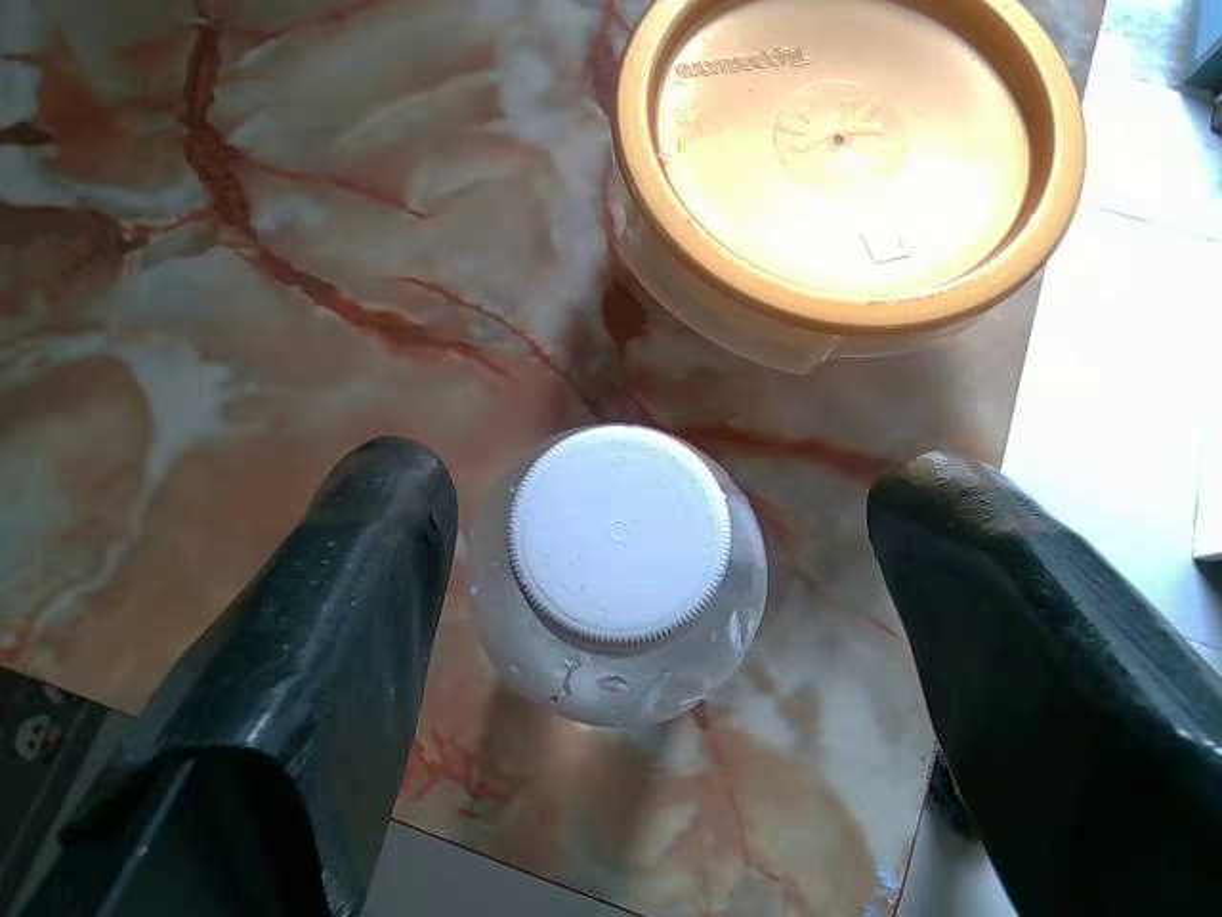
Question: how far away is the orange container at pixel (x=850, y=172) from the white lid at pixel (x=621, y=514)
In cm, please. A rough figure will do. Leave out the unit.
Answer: 15

